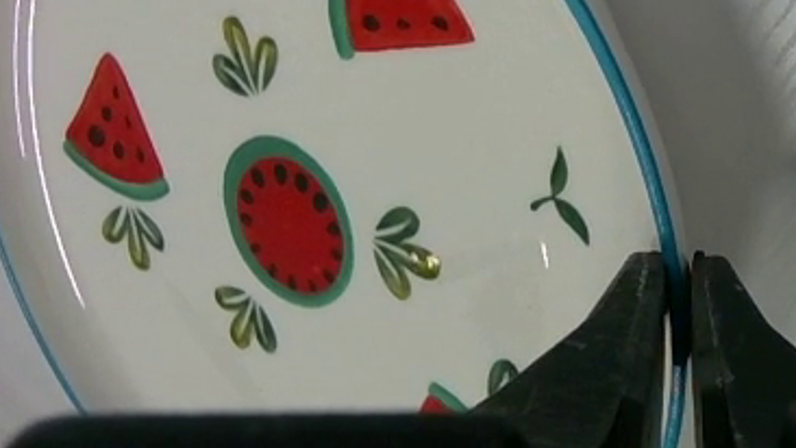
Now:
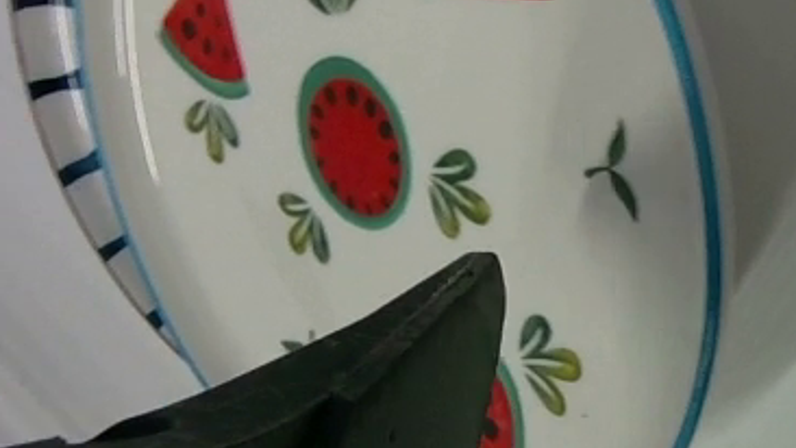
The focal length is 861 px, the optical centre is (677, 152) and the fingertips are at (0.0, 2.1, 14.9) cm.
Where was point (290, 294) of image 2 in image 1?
[238, 393]
